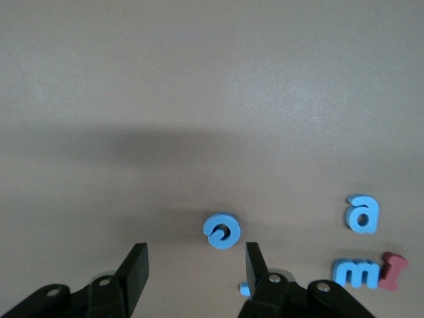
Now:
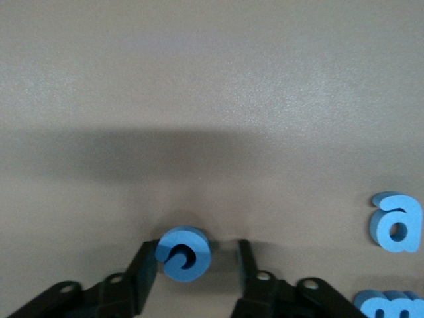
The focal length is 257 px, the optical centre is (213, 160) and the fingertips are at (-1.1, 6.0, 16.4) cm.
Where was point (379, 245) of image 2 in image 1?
[350, 228]
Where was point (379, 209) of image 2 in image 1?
[352, 204]
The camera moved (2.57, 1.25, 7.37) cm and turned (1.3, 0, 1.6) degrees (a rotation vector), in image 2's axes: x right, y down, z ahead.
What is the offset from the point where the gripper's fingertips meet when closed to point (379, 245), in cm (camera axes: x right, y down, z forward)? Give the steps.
Match in image 1: (350, 228)
Lens distortion: small
Without the rotation = (350, 228) rotated by (-1.3, 0, -1.6) degrees = (353, 230)
Shift in x = 353 - 379 = -26 px
Pixels from centre = 353 - 213 = 140 px
Depth = (focal length * move right - pixels from centre * move ahead) / shift = (257 * 2.57 - 140 * 7.37) / (-26) = (660.49 - 1031.8) / (-26) = -371.31 / (-26) = 14.3 cm
Right of the camera: about 9.4 cm
Down from the camera: about 4.8 cm
From the fingertips = (right, down, depth) - fingertips = (9.4, 4.8, 14.3) - (-1.1, 6.0, 16.4) = (10.5, -1.2, -2.1) cm
Would the fingertips close on that exact spot? no
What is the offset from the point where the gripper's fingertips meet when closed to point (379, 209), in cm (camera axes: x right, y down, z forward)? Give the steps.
Match in image 1: (352, 204)
Lens distortion: small
Without the rotation = (352, 204) rotated by (-1.3, 0, -1.6) degrees = (354, 206)
Shift in x = 354 - 379 = -25 px
Pixels from centre = 354 - 213 = 141 px
Depth = (focal length * move right - pixels from centre * move ahead) / shift = (257 * 2.57 - 141 * 7.37) / (-25) = (660.49 - 1039.17) / (-25) = -378.68 / (-25) = 15.1 cm
Right of the camera: about 9.9 cm
Down from the camera: about 2.9 cm
From the fingertips = (right, down, depth) - fingertips = (9.9, 2.9, 15.1) - (-1.1, 6.0, 16.4) = (11.0, -3.1, -1.3) cm
Would the fingertips close on that exact spot? no
